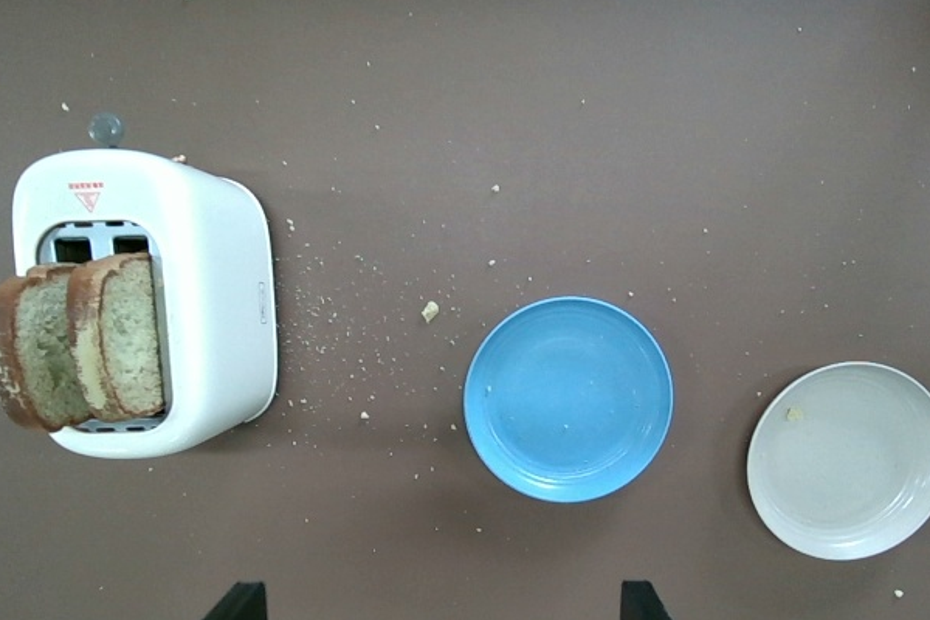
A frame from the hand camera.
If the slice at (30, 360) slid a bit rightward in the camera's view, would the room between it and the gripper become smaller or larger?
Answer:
smaller
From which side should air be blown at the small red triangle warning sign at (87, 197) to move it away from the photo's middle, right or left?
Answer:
right
